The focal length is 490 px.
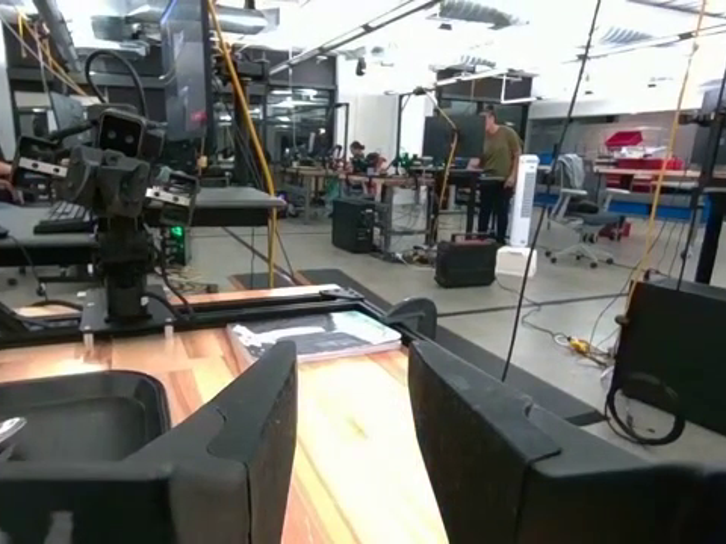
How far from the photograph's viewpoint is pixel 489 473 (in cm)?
7.2

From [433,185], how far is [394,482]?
4.47m

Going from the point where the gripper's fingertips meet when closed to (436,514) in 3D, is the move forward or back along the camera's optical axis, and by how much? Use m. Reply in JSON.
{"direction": "forward", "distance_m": 0.266}

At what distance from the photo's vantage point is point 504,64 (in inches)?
223.47

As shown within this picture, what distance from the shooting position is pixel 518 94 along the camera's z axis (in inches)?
226.06

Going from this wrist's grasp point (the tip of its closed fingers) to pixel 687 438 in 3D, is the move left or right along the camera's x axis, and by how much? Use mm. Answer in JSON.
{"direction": "right", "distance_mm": 1249}

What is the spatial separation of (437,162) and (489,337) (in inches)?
88.41

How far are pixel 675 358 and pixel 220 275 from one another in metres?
2.84

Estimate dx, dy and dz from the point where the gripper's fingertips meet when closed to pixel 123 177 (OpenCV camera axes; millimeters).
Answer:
(-240, -114, 360)

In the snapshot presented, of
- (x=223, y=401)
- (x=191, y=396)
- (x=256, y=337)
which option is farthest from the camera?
(x=256, y=337)

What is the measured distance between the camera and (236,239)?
15.092 feet

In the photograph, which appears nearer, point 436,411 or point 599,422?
point 436,411

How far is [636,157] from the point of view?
533.8 centimetres

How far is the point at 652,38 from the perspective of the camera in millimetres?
5188

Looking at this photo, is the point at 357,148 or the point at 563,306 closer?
the point at 563,306

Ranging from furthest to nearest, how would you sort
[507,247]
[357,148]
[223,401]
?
1. [357,148]
2. [507,247]
3. [223,401]

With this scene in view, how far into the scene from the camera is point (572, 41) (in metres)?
5.43

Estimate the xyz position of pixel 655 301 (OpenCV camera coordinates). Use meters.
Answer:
(1.233, 0.126, 2.198)

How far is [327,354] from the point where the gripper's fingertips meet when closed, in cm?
53.3

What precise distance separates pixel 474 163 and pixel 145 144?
4406 millimetres

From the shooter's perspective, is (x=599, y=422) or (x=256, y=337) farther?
(x=599, y=422)

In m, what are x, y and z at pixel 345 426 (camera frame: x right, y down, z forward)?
(-0.018, 0.153, 0.481)

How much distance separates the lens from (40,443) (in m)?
0.41

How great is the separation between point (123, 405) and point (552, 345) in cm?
283.4

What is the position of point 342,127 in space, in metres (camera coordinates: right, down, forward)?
(-0.238, -1.608, 5.465)

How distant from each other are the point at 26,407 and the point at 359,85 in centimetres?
552.8

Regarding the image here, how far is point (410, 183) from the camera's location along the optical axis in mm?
4858
